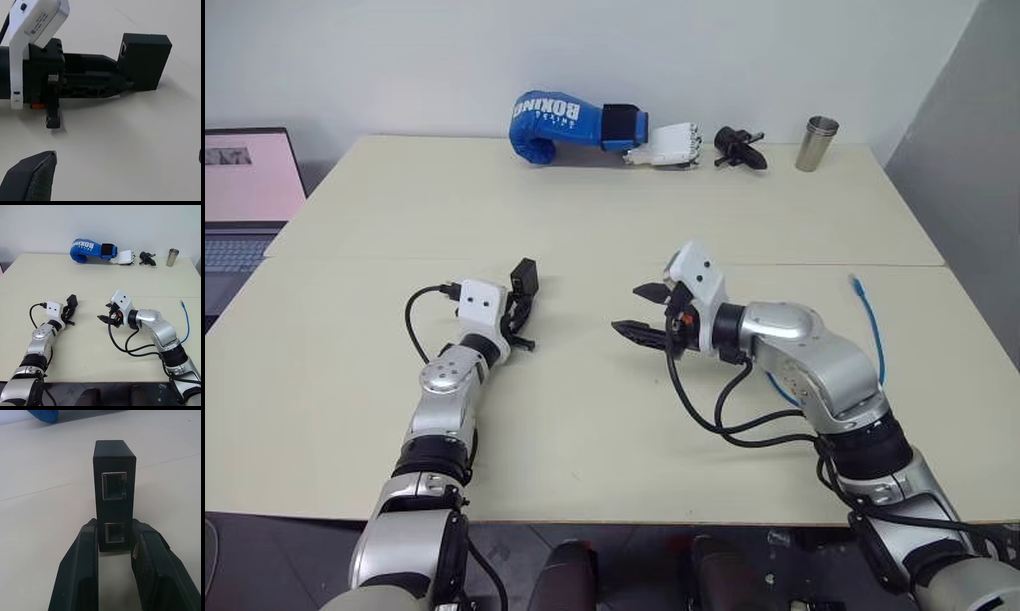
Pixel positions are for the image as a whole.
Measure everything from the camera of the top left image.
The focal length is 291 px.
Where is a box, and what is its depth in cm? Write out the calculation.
Position in the image: (147, 60)
Edges: (137, 90), (148, 34)
Size in the image = √((148 - 137)² + (90 - 34)²) = 57 px
Actual size ≈ 5.6 cm
Distance = focal length · actual size / size in the image = 291 · 5.6 / 57 = 28.6 cm
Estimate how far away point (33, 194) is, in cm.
7.3
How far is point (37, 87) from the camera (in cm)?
24.9
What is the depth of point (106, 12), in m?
0.443
